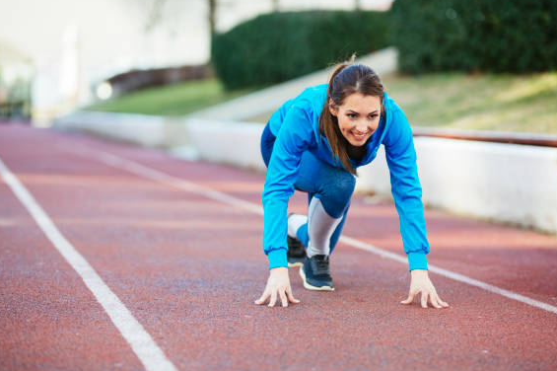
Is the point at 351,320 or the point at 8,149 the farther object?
the point at 8,149

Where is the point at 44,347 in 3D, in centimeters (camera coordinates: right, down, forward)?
(-126, 88, 395)

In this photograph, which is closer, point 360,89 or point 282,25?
point 360,89

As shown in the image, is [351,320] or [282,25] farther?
[282,25]

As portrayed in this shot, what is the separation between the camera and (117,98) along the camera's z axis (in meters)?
43.7

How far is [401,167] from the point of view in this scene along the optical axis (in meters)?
4.61

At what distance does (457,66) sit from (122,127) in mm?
14054

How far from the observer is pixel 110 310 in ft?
15.5

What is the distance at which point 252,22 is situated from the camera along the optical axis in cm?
2652

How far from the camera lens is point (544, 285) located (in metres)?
5.81

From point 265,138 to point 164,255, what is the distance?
1.95 meters

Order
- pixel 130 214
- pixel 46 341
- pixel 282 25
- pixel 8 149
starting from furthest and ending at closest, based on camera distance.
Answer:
pixel 282 25 → pixel 8 149 → pixel 130 214 → pixel 46 341

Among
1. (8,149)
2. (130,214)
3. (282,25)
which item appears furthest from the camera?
(282,25)

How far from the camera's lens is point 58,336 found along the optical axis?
13.6 feet

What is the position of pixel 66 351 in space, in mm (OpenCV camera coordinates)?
(-1127, 883, 3882)

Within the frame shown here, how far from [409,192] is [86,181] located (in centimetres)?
944

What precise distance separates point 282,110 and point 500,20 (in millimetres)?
11302

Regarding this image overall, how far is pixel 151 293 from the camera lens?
5.22 meters

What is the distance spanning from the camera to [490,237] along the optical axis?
26.5ft

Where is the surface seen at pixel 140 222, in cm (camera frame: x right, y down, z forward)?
(-164, 44, 868)

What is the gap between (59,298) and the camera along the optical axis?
198 inches

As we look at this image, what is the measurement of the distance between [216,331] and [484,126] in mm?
9268

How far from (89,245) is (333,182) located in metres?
3.15
